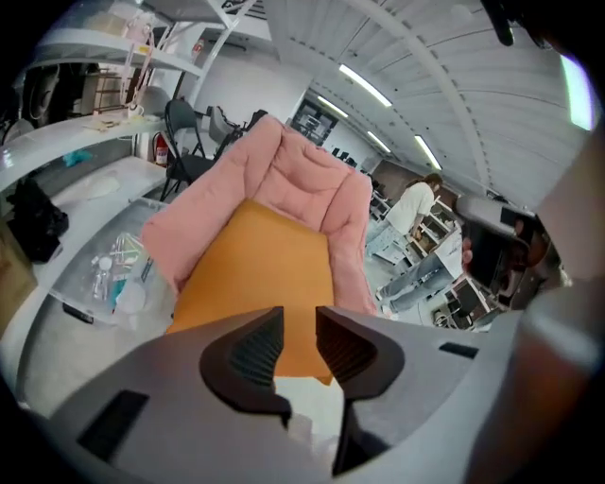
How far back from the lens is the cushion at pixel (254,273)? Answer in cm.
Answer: Roughly 31.7 cm.
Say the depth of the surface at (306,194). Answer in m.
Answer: Roughly 0.678 m.
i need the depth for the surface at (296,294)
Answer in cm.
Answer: Roughly 33.6 cm.
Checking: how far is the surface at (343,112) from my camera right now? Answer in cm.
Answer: Roughly 374.6 cm.
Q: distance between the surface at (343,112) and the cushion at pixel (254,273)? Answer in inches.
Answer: Roughly 226.6 in.
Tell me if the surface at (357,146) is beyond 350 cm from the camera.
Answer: Yes.
